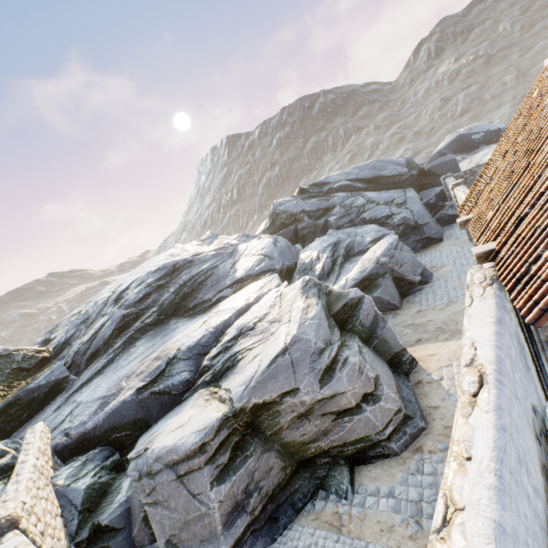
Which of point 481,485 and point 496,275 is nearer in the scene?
point 481,485

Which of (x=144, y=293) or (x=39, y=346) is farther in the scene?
(x=39, y=346)

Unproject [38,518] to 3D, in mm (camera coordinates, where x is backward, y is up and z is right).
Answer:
(-5094, -4545, -4385)

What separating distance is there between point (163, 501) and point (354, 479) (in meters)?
3.90

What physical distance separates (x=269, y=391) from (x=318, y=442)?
155 centimetres

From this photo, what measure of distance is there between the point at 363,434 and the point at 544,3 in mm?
116768

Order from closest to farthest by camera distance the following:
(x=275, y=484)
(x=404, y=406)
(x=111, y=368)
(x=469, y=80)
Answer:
(x=275, y=484) < (x=404, y=406) < (x=111, y=368) < (x=469, y=80)

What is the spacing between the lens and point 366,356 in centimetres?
637

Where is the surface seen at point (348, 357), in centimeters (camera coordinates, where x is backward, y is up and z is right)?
(-572, -174, 155)

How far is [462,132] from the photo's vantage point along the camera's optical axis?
25656 millimetres

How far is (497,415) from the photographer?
2.43 m

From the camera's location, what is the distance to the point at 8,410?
10.4m

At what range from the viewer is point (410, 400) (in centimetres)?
652

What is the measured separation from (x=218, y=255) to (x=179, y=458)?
508 inches

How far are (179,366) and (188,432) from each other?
3546 mm

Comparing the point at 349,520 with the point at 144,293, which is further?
the point at 144,293

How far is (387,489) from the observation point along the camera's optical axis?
16.9 feet

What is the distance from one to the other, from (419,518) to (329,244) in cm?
1241

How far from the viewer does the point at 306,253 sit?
54.9 feet

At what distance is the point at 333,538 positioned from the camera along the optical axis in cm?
482

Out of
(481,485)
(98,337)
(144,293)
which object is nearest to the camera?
(481,485)

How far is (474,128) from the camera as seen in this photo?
2545 centimetres

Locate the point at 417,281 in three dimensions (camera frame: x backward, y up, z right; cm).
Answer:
(-1201, -32, 629)
